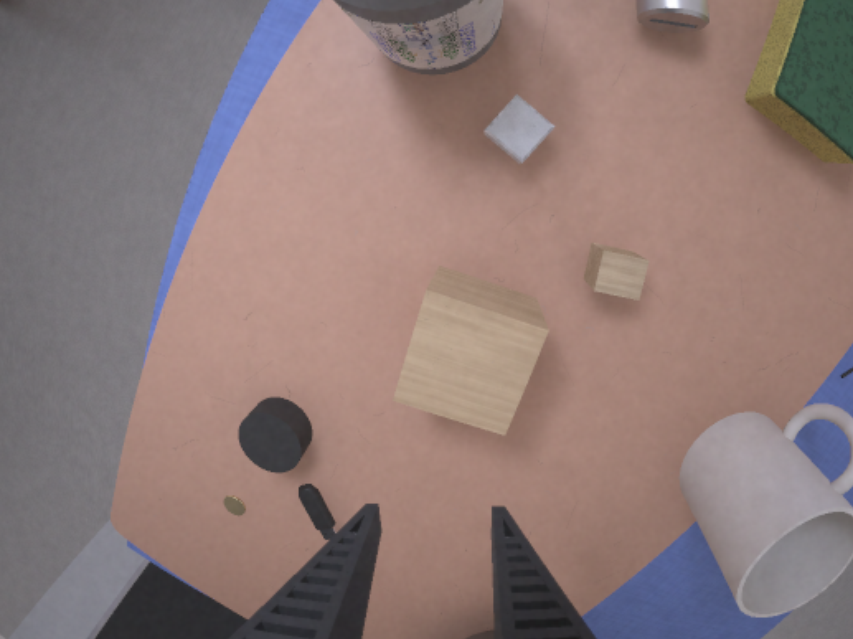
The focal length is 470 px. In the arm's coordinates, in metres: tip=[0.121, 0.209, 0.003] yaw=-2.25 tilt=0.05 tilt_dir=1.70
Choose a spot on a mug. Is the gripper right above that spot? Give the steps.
Mug: at (766, 501)
Where the gripper would land: (456, 382)
Offset right in the picture ≈ 0.163 m
Offset up in the picture ≈ -0.057 m
Picture right, in the arm's axes = (cos(yaw), sin(yaw)) = (cos(-2.25), sin(-2.25)) = (-0.628, -0.778)
Picture up, in the arm's axes = (-sin(yaw), cos(yaw)) = (0.778, -0.628)
Move = offset right * picture right + offset up * picture up = 0.163 * (-0.628, -0.778) + (-0.057) * (0.778, -0.628) = (-0.147, -0.091) m
Target = tip + move = (0.121, 0.209) + (-0.147, -0.091) = (-0.026, 0.118) m
Distance to move = sqrt((-0.147)^2 + (-0.091)^2) = 0.173 m
Lined up (within 0.02 m)? 0.173 >= 0.02, so no
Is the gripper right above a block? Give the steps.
Block: at (471, 350)
Where the gripper would land: (456, 382)
Offset right in the picture ≈ 0.007 m
Offset up in the picture ≈ 0.016 m
Picture right, in the arm's axes = (cos(yaw), sin(yaw)) = (cos(-2.25), sin(-2.25)) = (-0.628, -0.778)
Picture up, in the arm's axes = (-sin(yaw), cos(yaw)) = (0.778, -0.628)
Move = offset right * picture right + offset up * picture up = 0.007 * (-0.628, -0.778) + 0.016 * (0.778, -0.628) = (0.008, -0.015) m
Target = tip + move = (0.121, 0.209) + (0.008, -0.015) = (0.129, 0.194) m
Distance to move = sqrt(0.008^2 + (-0.015)^2) = 0.017 m
Lined up (within 0.02 m)? 0.017 < 0.02, so yes
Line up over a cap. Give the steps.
Cap: at (276, 435)
Where the gripper would land: (456, 382)
Offset right in the picture ≈ -0.114 m
Offset up in the picture ≈ -0.056 m
Picture right, in the arm's axes = (cos(yaw), sin(yaw)) = (cos(-2.25), sin(-2.25)) = (-0.628, -0.778)
Picture up, in the arm's axes = (-sin(yaw), cos(yaw)) = (0.778, -0.628)
Move = offset right * picture right + offset up * picture up = -0.114 * (-0.628, -0.778) + (-0.056) * (0.778, -0.628) = (0.028, 0.124) m
Target = tip + move = (0.121, 0.209) + (0.028, 0.124) = (0.149, 0.333) m
Distance to move = sqrt(0.028^2 + 0.124^2) = 0.127 m
Lined up to begin with (within 0.02 m)? 0.127 >= 0.02, so no
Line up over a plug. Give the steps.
Plug: at (317, 511)
Where the gripper would land: (456, 382)
Offset right in the picture ≈ -0.103 m
Offset up in the picture ≈ -0.126 m
Picture right, in the arm's axes = (cos(yaw), sin(yaw)) = (cos(-2.25), sin(-2.25)) = (-0.628, -0.778)
Picture up, in the arm's axes = (-sin(yaw), cos(yaw)) = (0.778, -0.628)
Move = offset right * picture right + offset up * picture up = -0.103 * (-0.628, -0.778) + (-0.126) * (0.778, -0.628) = (-0.033, 0.159) m
Target = tip + move = (0.121, 0.209) + (-0.033, 0.159) = (0.088, 0.368) m
Distance to move = sqrt((-0.033)^2 + 0.159^2) = 0.162 m
Lined up to begin with (within 0.02 m)? 0.162 >= 0.02, so no
